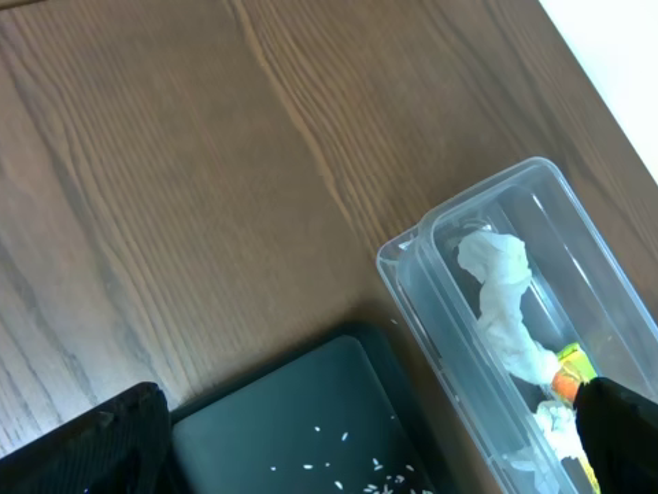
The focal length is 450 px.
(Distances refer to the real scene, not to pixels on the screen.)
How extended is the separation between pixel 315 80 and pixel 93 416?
40.3 centimetres

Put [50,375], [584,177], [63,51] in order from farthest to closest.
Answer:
[584,177] → [63,51] → [50,375]

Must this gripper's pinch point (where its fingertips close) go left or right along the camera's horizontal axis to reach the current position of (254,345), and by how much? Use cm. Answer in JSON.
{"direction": "left", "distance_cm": 6.6}

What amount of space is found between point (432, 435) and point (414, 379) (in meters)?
0.047

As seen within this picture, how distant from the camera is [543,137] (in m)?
0.469

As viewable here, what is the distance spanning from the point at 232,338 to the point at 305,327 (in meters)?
0.058

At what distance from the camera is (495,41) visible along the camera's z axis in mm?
492

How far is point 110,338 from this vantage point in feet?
1.131

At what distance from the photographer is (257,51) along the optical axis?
0.431m

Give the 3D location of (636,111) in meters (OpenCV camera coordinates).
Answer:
(0.348, -0.153, 0.471)

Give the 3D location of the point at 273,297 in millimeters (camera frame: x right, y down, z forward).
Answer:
(-45, 41, 374)

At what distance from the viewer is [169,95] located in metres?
0.404

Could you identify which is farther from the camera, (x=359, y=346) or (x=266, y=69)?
(x=266, y=69)

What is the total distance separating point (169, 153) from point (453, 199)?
0.810ft

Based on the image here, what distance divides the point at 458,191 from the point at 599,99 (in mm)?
238

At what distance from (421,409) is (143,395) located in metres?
0.315

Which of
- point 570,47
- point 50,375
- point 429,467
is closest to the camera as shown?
point 50,375

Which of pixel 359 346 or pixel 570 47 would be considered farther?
pixel 570 47

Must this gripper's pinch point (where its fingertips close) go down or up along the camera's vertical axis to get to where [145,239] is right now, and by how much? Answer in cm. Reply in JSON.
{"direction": "up", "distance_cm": 4.0}

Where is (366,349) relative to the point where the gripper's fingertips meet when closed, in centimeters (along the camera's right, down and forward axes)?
(2.4, 5.2, 27.7)

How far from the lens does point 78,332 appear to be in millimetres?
342

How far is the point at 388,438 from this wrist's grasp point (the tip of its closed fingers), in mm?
292

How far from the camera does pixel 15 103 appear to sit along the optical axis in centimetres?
37.8

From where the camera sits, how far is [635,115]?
1.557 ft

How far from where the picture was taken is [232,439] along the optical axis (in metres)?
0.337

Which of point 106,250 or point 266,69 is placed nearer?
point 106,250

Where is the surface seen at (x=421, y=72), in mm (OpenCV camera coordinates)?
(98, -184, 462)
